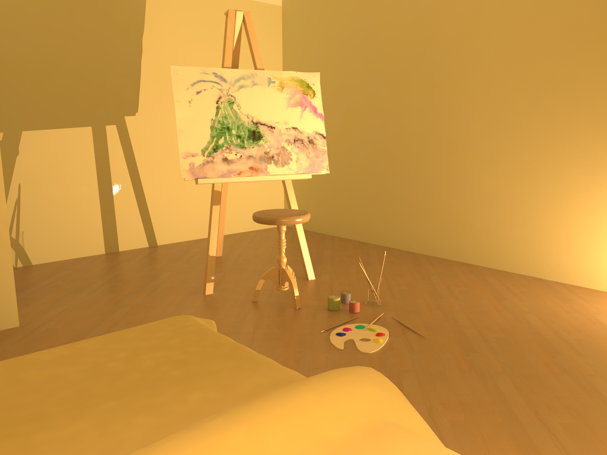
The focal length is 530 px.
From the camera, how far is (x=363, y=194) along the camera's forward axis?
192 inches

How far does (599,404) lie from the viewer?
2.01 metres

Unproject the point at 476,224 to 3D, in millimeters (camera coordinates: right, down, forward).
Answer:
(1330, -25, 4045)

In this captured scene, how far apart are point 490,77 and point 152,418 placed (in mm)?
3502

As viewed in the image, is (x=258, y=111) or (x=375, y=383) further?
(x=258, y=111)

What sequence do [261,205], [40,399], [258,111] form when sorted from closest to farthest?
1. [40,399]
2. [258,111]
3. [261,205]

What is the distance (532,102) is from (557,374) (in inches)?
81.2

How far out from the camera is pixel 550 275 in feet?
12.0

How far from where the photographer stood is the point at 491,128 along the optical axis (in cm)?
386

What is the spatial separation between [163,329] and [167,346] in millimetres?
149

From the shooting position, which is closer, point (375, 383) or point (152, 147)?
point (375, 383)

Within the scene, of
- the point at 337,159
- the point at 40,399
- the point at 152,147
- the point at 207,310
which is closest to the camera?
the point at 40,399

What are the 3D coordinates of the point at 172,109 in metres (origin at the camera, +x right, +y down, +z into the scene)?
(-1.19, -1.07, 4.77)

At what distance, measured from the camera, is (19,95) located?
3.94 metres

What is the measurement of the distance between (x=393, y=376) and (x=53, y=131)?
3.31m

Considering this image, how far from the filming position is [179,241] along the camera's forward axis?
4.99 meters

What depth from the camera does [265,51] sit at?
5.35 metres

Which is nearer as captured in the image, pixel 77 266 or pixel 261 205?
pixel 77 266

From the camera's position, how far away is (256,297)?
10.6 feet

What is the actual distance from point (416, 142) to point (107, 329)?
9.25 ft

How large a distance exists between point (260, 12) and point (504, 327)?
393cm

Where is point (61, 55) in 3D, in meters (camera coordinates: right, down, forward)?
(-1.88, -1.34, 4.10)

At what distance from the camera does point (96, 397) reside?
1.23 meters
